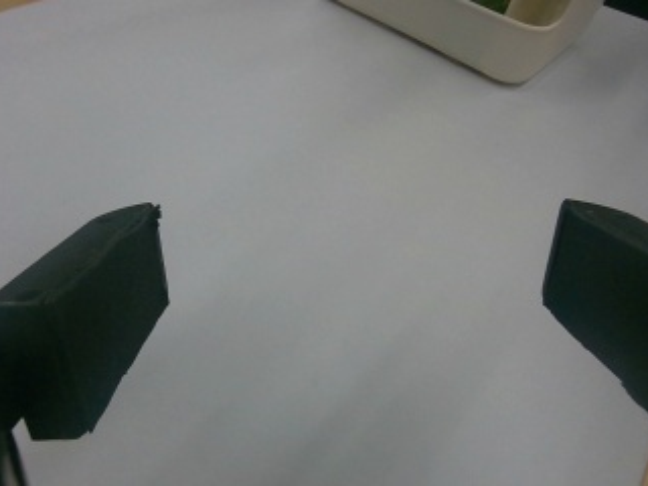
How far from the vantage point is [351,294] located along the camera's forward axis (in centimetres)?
21.7

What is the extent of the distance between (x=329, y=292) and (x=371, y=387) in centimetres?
5.0

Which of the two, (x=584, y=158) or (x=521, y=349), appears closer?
(x=521, y=349)

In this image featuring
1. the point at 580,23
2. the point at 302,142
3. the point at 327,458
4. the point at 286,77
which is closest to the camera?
the point at 327,458

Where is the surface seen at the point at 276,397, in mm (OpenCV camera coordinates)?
(-20, 64, 182)

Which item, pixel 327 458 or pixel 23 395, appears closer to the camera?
pixel 23 395

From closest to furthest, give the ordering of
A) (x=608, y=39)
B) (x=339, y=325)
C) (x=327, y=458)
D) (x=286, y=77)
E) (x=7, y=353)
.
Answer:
(x=7, y=353) < (x=327, y=458) < (x=339, y=325) < (x=286, y=77) < (x=608, y=39)

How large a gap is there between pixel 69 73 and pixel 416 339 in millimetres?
298

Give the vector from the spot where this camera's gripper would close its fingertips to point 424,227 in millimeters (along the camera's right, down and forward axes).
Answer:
(46, -15, 136)

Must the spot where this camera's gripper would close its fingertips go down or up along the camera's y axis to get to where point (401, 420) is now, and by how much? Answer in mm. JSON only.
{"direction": "down", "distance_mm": 67}

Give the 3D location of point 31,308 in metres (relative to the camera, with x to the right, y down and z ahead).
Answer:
(-0.040, 0.009, 0.059)

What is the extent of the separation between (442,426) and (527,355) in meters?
0.057

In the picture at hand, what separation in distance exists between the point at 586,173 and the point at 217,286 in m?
0.249

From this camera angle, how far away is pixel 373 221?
248 millimetres

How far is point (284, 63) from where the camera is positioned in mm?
341

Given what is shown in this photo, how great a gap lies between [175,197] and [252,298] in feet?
0.262

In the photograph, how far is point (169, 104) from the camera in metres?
0.298

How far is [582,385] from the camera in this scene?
0.647ft

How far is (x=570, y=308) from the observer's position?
8.6 cm

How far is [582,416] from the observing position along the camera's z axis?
0.618 ft

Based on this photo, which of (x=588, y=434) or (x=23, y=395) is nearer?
(x=23, y=395)

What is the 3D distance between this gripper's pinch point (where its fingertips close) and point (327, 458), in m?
0.096

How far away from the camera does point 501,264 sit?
0.776 ft

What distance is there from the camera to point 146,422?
171 mm

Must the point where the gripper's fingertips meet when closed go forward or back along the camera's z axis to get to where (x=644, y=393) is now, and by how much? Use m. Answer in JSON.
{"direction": "back", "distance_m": 0.041}

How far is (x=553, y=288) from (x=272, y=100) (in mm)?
260

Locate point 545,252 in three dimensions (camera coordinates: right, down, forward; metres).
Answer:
(0.124, 0.005, 0.245)
